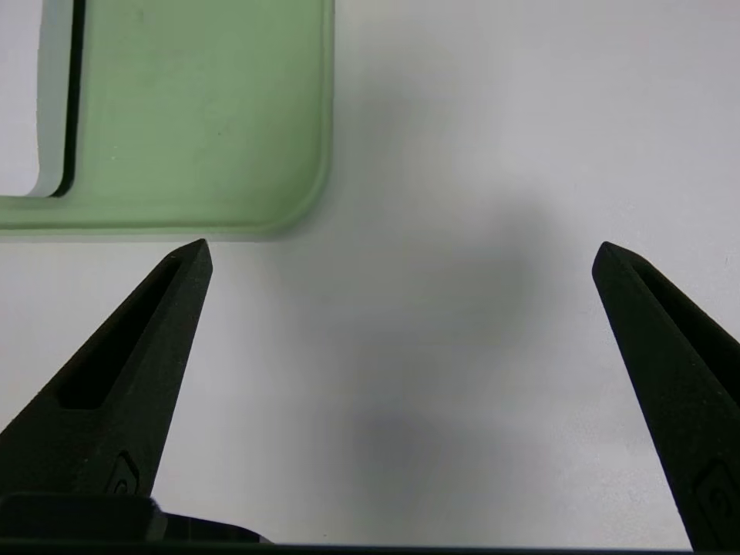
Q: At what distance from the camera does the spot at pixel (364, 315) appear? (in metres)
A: 0.224 m
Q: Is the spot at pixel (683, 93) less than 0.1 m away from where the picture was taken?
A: no
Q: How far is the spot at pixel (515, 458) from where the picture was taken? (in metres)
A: 0.207 m
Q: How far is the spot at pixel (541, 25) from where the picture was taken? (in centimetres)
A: 20.5 cm
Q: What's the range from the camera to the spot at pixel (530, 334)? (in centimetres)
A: 20.6 cm
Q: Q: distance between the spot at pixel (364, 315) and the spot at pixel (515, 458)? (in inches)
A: 3.4 in
